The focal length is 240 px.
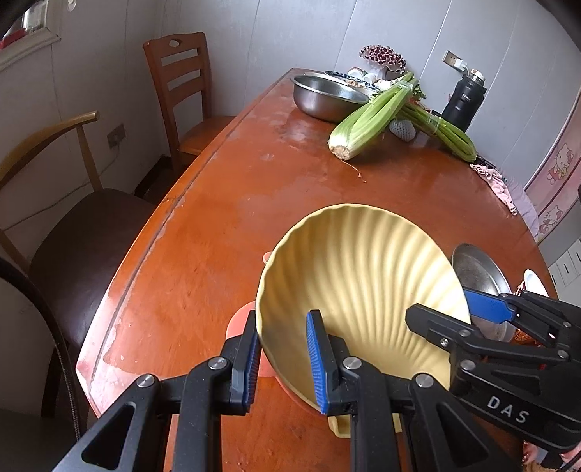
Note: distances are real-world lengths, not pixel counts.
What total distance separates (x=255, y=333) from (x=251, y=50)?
3.866ft

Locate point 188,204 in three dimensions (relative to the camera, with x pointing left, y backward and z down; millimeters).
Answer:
(99, -219, -32)

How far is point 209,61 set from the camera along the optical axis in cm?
88.0

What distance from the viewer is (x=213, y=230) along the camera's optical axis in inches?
8.07

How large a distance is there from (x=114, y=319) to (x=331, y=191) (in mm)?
254

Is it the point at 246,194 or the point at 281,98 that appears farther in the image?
the point at 281,98

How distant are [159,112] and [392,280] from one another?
137.5cm

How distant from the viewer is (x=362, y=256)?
151 millimetres

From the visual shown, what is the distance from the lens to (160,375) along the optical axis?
119mm

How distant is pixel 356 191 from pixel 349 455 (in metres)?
0.276

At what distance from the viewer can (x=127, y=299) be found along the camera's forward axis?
0.478 feet

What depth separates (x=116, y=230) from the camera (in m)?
0.507

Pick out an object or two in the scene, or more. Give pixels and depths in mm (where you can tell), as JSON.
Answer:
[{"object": "pink bowl", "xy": [241, 320]}, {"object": "yellow shell-ribbed plate", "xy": [362, 283], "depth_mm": 147}]

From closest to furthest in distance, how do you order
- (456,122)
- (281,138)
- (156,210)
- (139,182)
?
1. (156,210)
2. (281,138)
3. (456,122)
4. (139,182)

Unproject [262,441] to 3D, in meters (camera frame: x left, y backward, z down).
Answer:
(0.017, -0.106, 0.125)

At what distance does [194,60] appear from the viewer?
775mm

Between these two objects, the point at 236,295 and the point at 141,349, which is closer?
the point at 141,349

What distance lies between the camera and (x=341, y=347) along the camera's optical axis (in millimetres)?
91
